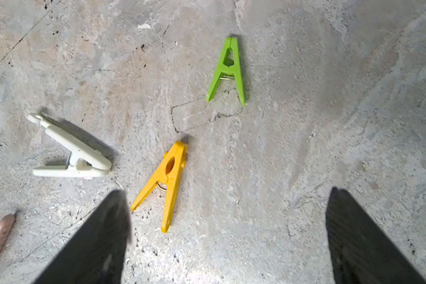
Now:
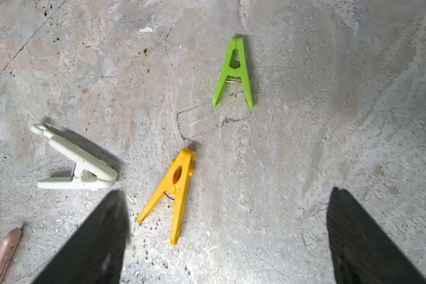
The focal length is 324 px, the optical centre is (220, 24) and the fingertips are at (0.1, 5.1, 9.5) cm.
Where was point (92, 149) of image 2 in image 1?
[87, 139]
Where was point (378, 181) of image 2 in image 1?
[360, 177]
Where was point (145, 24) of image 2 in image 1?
[144, 21]
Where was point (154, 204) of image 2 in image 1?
[147, 194]
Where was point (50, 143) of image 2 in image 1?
[46, 132]
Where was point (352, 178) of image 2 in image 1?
[336, 173]
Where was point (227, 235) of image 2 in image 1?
[216, 224]
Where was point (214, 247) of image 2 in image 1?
[203, 236]
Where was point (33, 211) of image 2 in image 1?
[27, 198]
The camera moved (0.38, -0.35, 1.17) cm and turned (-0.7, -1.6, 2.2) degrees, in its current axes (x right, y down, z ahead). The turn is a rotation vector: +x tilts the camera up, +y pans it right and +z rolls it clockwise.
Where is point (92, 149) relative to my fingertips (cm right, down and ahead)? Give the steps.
Match in image 1: (87, 139)
Lens distortion: small, but non-square pixels can throw off triangulation
Depth by eye: about 24.7 cm
Right of the camera: about -9.8 cm
Down from the camera: about 8.9 cm
Offset = (right, down, depth) - fingertips = (-9.8, 8.9, 24.7) - (0.1, 5.1, 9.5) = (-9.9, 3.8, 15.2) cm
Would closing now pinch that exact spot? no
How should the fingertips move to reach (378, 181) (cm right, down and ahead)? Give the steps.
Match in image 1: (360, 177)
Lens distortion: small
Corrected for the turn = (360, 177) rotated by (0.7, 1.6, -2.2) degrees = (376, 168)
Parallax in y = 168 - 181 = -13 px
Pixels from centre = 168 - 24 = 144 px
Depth = (focal length * move down - pixels from centre * move ahead) / parallax = (324 * (-0.35) - 144 * 1.17) / (-13) = (-113.4 - 168.48) / (-13) = -281.88 / (-13) = 21.7 cm
Right of the camera: about 10.5 cm
Down from the camera: about 9.7 cm
Offset = (right, down, depth) - fingertips = (10.5, 9.7, 21.7) - (0.1, 5.1, 9.5) = (10.4, 4.6, 12.2) cm
Would closing now pinch that exact spot? no
